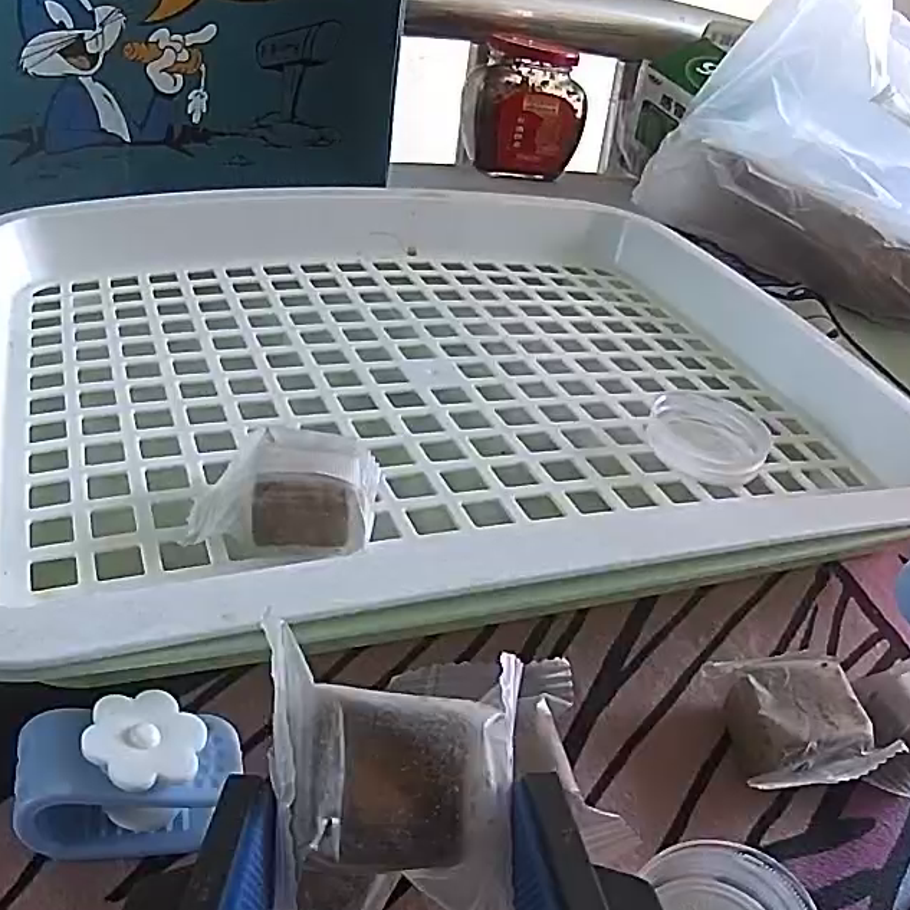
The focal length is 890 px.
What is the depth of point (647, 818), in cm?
17.5
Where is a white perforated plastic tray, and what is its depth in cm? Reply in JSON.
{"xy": [109, 345], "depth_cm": 28.4}
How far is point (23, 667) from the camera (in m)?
0.144
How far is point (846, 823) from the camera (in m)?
0.177
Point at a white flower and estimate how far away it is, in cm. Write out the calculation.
Pixel: (143, 741)
Opposite edges: (81, 741), (206, 741)
Size in the image = 206 - 81 = 125 px
Real size ~ 2.2 cm
Depth = focal length * real size / size in the image = 890 * 2.2 / 125 = 15.7 cm
